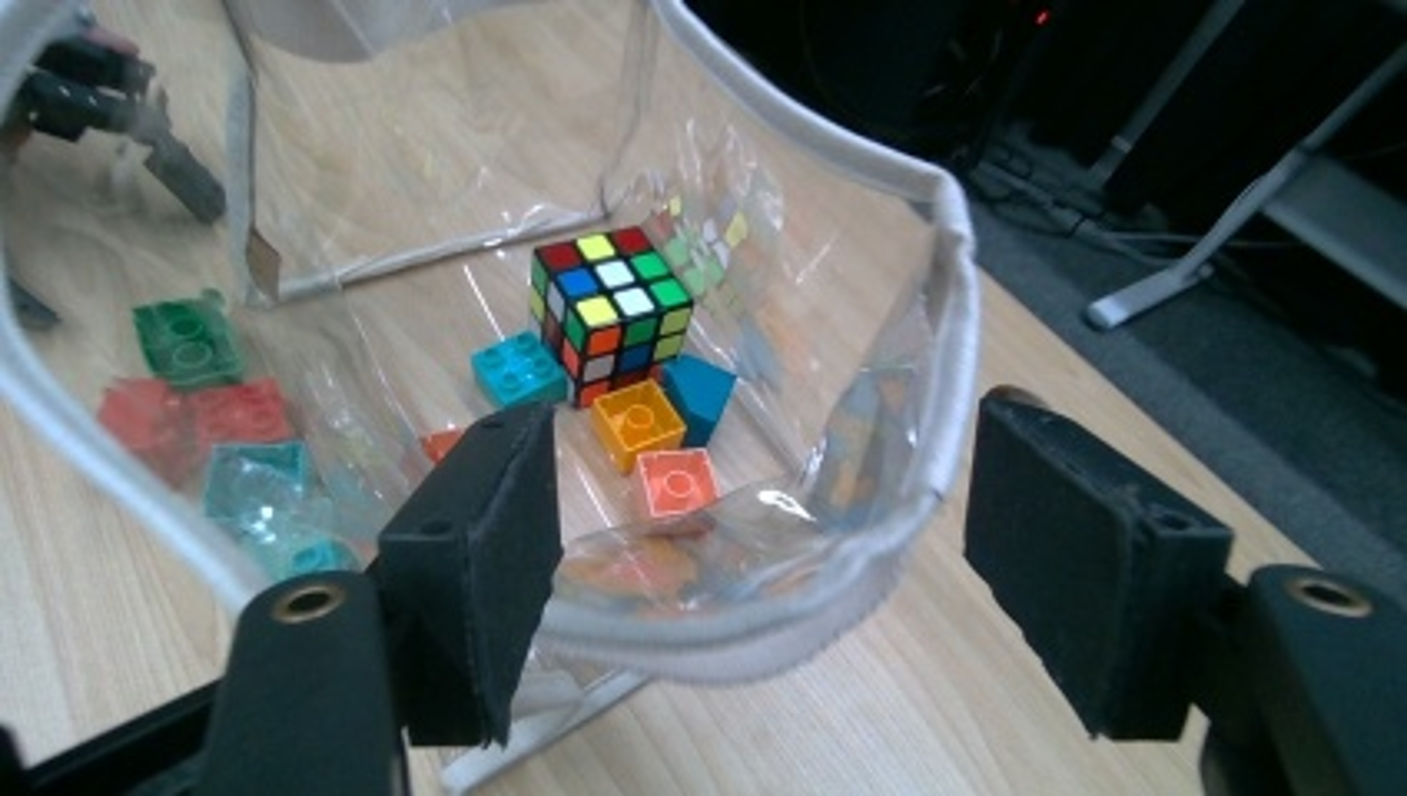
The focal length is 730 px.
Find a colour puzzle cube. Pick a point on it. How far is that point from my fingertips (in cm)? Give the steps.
Where the fingertips would meet: pixel (759, 440), depth ~ 11.2 cm
Colour puzzle cube: pixel (612, 306), depth ~ 31.5 cm
Forward = object depth - fingertip depth = 31.5 - 11.2 = 20.3 cm
Right of the fingertips ~ -4.8 cm
Down from the fingertips ~ -4.6 cm
Total distance = sqrt(forward**2 + right**2 + down**2) = sqrt(20.3**2 + (-4.8)**2 + (-4.6)**2) = 21.4 cm
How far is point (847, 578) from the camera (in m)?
0.125
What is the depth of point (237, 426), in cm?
28.1
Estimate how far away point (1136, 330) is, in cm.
168.9
